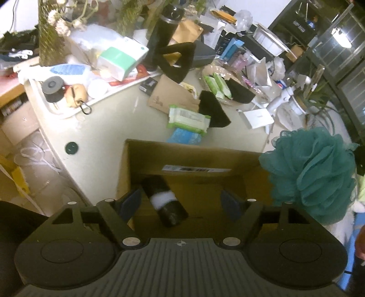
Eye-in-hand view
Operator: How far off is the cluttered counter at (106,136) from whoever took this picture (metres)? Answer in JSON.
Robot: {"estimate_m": 0.364}
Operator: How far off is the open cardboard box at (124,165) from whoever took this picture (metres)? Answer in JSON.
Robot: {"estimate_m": 0.183}
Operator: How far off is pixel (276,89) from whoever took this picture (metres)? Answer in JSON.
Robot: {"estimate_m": 1.047}
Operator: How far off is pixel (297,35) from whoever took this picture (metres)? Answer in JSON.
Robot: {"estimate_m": 0.886}
